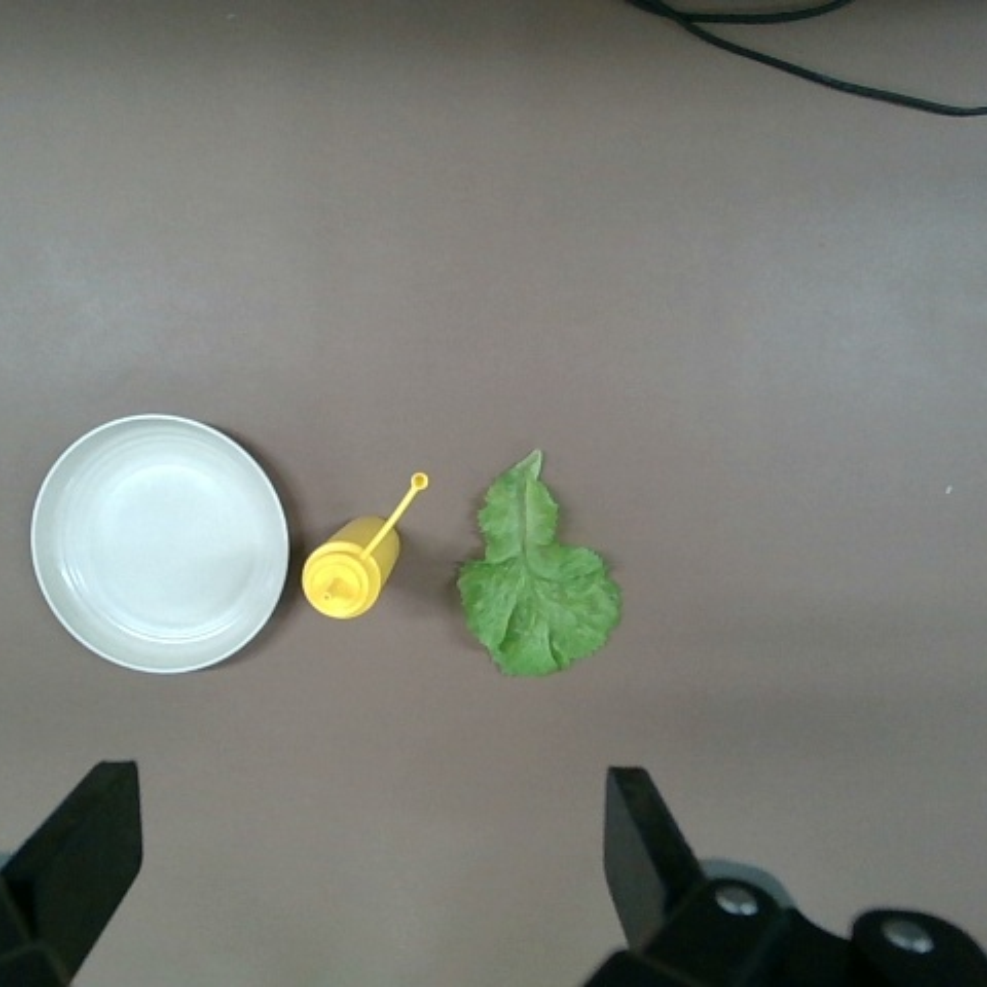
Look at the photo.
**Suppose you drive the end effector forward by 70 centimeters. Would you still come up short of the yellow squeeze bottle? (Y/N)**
N

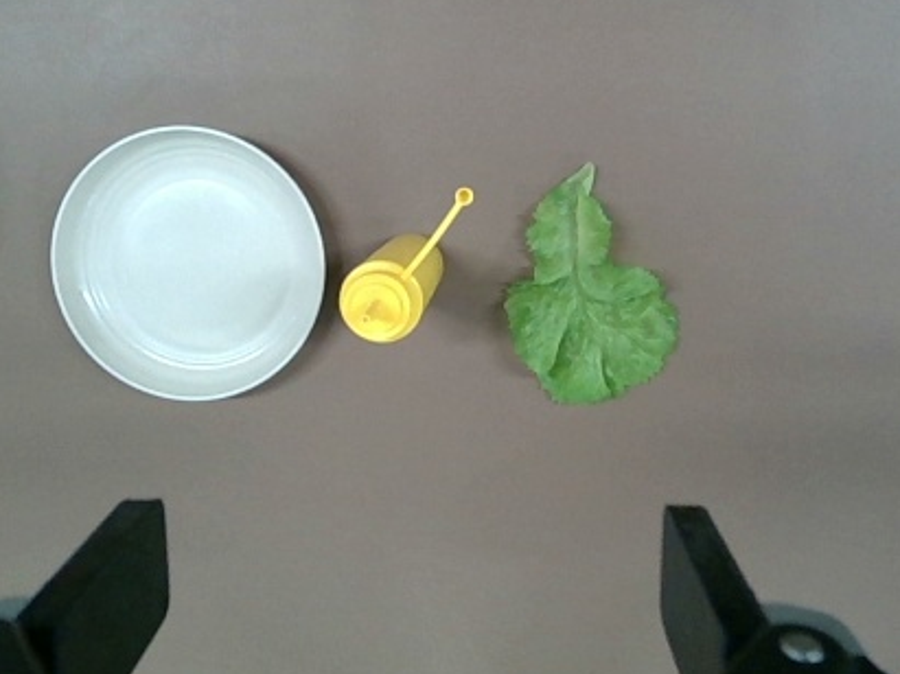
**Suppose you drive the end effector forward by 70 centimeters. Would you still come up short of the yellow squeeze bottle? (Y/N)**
N

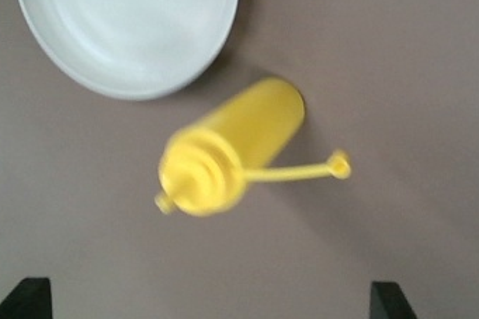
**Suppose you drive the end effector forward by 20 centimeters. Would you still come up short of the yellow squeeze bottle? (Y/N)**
N

